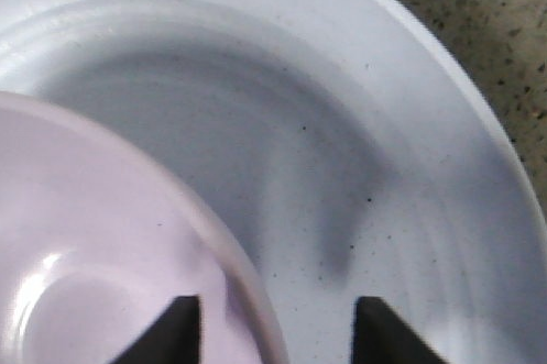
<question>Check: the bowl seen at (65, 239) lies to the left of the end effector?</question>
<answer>yes</answer>
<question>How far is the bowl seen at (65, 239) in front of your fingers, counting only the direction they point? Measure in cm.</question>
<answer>3.9 cm</answer>
